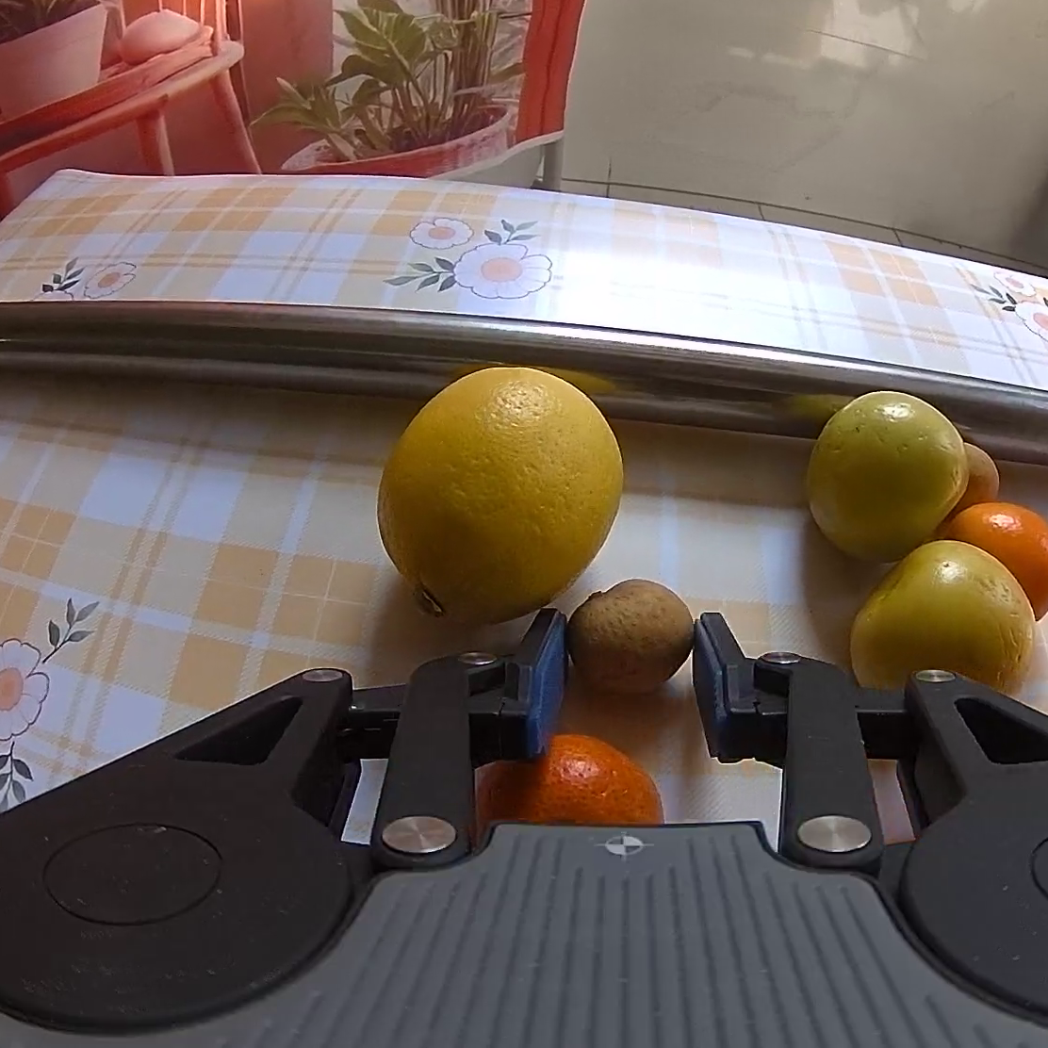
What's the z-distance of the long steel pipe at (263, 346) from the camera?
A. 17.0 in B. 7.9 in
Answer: B. 7.9 in
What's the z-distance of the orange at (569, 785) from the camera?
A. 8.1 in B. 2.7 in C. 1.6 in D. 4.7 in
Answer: D. 4.7 in
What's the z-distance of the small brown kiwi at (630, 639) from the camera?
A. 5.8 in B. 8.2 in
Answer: A. 5.8 in
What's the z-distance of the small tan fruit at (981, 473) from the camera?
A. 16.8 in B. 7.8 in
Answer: B. 7.8 in
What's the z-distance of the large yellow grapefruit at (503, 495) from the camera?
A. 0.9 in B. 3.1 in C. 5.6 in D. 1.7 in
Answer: C. 5.6 in
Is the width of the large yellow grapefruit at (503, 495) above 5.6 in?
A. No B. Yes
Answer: A. No
